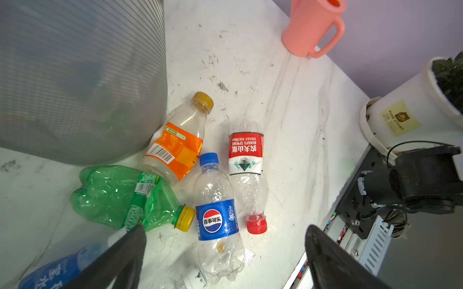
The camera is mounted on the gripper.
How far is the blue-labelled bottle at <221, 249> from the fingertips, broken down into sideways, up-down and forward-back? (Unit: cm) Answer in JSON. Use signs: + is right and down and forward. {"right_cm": -0.6, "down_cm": 12.1, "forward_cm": 6.8}
